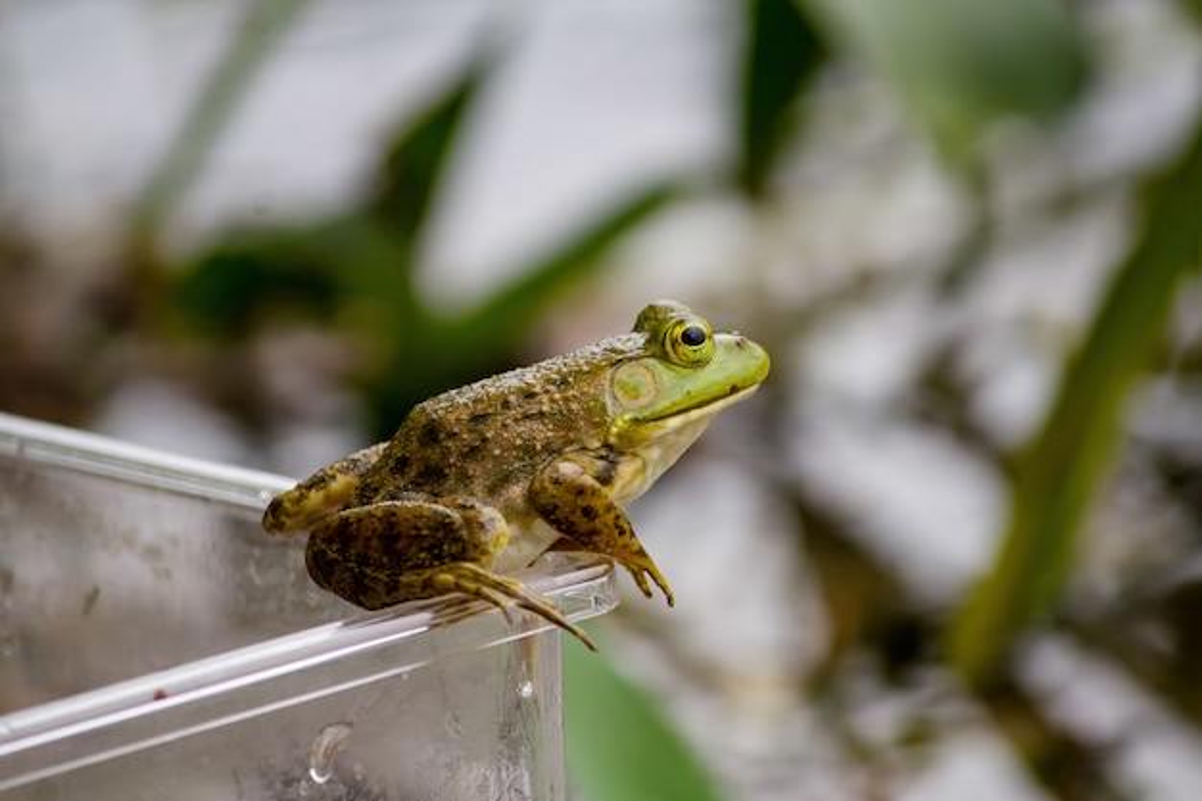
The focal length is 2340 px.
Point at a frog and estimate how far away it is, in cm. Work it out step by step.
Location: (521, 469)
Opposite edges: (310, 569), (767, 354)
Span in the image = √((767 − 310)² + (569 − 354)²) = 505 px
Real span ≈ 7.0 cm
Depth = focal length × real span / span in the image = 2340 × 7.0 / 505 = 32.4 cm
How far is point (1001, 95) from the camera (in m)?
0.46
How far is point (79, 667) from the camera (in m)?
0.34
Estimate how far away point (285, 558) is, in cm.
32.9
